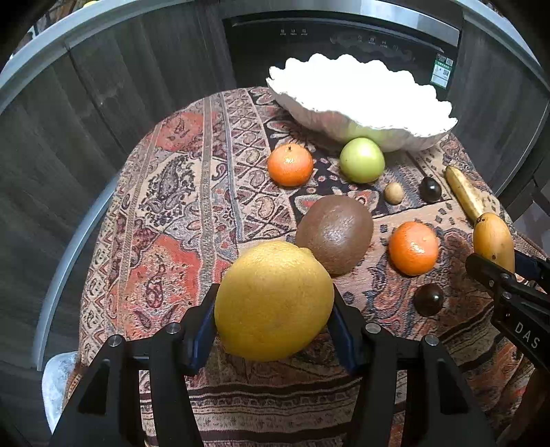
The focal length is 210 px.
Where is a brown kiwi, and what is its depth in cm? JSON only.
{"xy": [335, 228], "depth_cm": 14.1}
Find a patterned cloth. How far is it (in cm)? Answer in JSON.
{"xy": [195, 197], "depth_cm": 22.5}
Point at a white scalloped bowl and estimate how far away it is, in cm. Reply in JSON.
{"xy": [344, 98], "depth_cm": 30.0}
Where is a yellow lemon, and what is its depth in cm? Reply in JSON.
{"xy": [275, 295], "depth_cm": 7.9}
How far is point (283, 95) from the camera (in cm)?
20.1
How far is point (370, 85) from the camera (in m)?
0.293
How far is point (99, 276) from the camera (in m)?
0.186
